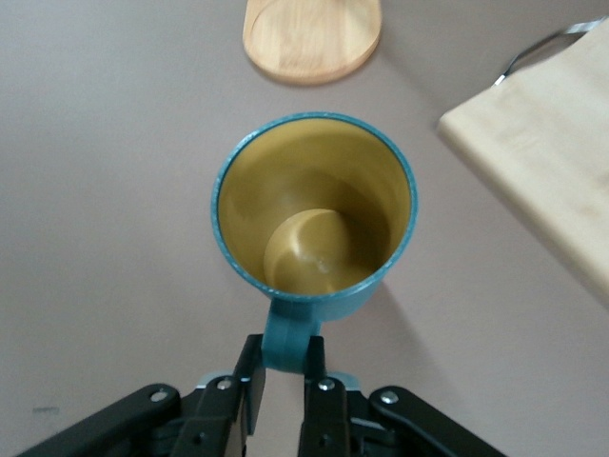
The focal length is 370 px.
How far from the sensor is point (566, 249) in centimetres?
24.5

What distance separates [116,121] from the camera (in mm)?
359

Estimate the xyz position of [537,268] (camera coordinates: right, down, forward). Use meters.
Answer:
(0.158, 0.025, 0.252)

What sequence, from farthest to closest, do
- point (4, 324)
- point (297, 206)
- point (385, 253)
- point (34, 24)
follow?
point (34, 24)
point (4, 324)
point (297, 206)
point (385, 253)

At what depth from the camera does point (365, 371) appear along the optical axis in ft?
0.788

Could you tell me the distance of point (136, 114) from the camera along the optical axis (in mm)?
359

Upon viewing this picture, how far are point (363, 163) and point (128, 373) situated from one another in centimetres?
21.8

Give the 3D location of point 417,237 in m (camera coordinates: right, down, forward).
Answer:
(0.081, 0.004, 0.272)

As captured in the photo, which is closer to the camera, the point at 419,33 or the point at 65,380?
the point at 65,380

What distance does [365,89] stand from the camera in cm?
33.6

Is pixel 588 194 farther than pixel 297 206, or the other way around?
pixel 588 194

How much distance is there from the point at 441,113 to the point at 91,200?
314 millimetres

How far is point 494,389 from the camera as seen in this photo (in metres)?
0.227

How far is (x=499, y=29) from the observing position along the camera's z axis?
34.5cm

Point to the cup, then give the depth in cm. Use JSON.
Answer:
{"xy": [314, 214], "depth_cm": 23.7}

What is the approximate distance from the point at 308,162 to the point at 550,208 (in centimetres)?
17.9

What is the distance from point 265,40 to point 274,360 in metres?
0.326

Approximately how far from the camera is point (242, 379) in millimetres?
124
